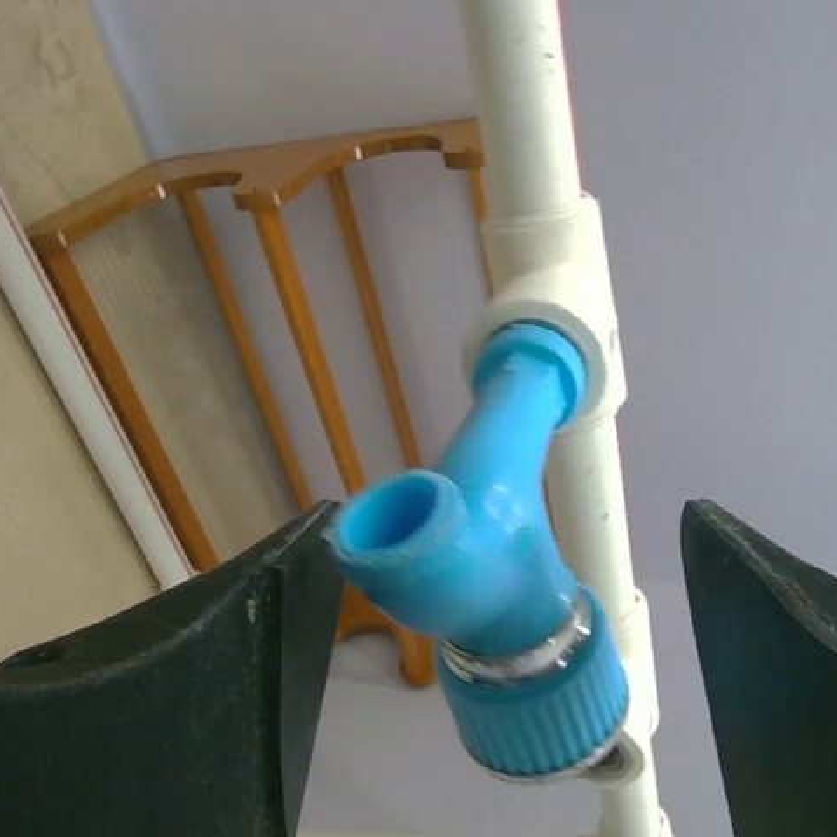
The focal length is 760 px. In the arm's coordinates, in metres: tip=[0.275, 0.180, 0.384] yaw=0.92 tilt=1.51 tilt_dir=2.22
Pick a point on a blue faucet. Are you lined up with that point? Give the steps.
Blue faucet: pixel (483, 543)
Going straight down, the gripper lands at: (513, 508)
Offset right in the image ≈ -0.024 m
Offset up in the image ≈ -0.013 m
Image right, in the arm's axes = (cos(yaw), sin(yaw)) = (cos(0.92), sin(0.92)) = (0.606, 0.796)
Image up, in the arm's axes = (-sin(yaw), cos(yaw)) = (-0.796, 0.606)
Move = offset right · image right + offset up · image up = -0.024 · (0.606, 0.796) + (-0.013) · (-0.796, 0.606) = (-0.004, -0.027) m
New position = tip + move = (0.275, 0.180) + (-0.004, -0.027) = (0.271, 0.153) m
Length of the move = √((-0.004)² + (-0.027)²) = 0.027 m
Lined up (within 0.02 m)? 0.027 ≥ 0.02, so no
